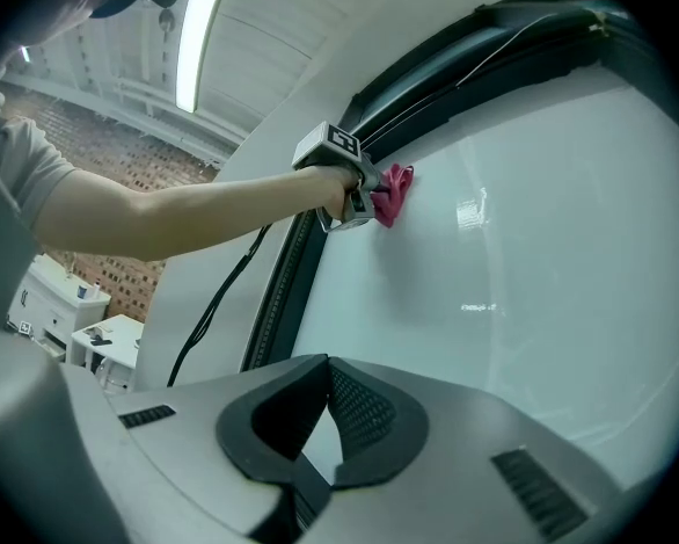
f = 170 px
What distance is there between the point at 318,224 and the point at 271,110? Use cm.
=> 166.3 cm
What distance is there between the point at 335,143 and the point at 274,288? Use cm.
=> 35.0 cm
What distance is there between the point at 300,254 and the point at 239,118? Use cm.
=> 192.0 cm
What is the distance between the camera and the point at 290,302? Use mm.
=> 426 mm
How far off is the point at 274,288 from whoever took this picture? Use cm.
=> 42.7 cm
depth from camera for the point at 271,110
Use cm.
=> 122.4 cm
